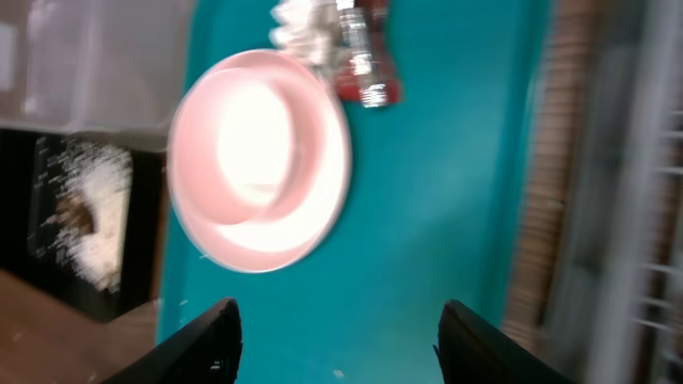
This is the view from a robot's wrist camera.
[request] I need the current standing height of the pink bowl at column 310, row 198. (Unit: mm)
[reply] 45 mm
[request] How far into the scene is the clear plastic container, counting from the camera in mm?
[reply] 274 mm
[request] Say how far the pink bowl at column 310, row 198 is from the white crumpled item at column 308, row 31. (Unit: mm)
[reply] 120 mm
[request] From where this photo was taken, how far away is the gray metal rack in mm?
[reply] 151 mm
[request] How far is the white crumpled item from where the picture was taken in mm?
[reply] 240 mm
